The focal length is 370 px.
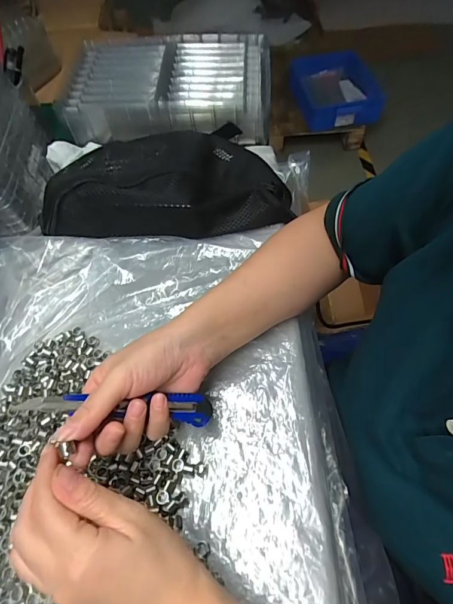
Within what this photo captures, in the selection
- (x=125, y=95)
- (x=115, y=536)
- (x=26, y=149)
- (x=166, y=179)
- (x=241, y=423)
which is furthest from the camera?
(x=125, y=95)

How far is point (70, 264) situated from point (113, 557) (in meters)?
0.312

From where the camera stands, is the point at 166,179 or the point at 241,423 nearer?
the point at 241,423

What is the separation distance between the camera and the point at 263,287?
0.333 m

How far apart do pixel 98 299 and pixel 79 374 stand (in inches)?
3.37

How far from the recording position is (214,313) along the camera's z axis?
12.18 inches

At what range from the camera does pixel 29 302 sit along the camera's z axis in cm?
40.3

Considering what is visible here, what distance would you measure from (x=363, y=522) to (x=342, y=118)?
1408 mm

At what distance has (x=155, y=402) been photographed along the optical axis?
278 mm

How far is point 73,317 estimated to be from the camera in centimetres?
40.0

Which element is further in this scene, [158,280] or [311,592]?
[158,280]

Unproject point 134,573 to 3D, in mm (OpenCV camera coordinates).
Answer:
(-51, 151, 204)

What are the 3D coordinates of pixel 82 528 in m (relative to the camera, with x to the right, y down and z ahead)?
(-0.082, 0.129, 0.210)

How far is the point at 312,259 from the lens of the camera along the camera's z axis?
13.76 inches

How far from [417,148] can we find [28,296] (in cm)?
39.6

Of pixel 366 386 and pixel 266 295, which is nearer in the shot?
pixel 366 386

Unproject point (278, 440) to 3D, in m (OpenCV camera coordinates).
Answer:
(0.045, 0.120, 0.321)

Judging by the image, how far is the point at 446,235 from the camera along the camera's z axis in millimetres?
223

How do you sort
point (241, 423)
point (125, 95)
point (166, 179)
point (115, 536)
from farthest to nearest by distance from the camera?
1. point (125, 95)
2. point (166, 179)
3. point (241, 423)
4. point (115, 536)

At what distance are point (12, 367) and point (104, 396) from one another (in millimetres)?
185

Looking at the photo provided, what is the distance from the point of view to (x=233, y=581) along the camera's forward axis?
0.904ft

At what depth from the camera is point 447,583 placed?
22.1cm

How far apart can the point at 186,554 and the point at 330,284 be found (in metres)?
0.257
